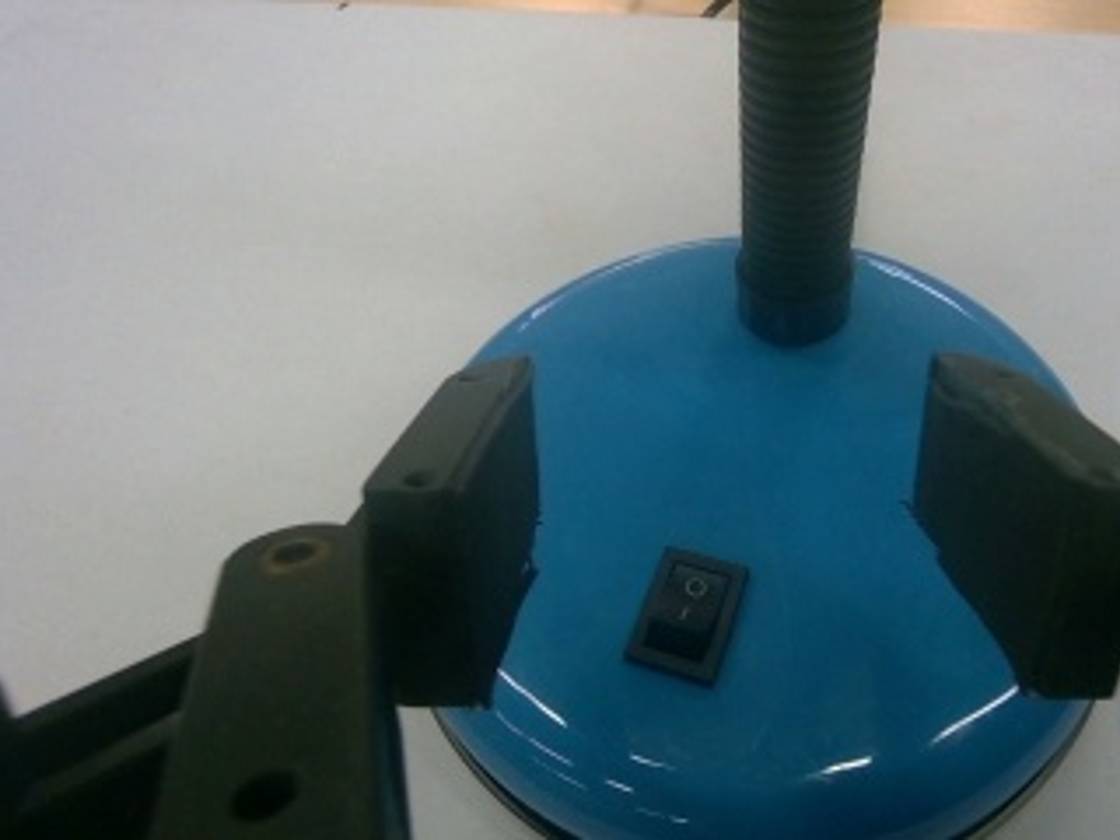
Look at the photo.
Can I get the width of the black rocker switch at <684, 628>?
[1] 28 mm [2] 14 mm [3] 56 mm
2
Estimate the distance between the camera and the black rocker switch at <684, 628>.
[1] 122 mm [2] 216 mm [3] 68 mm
1
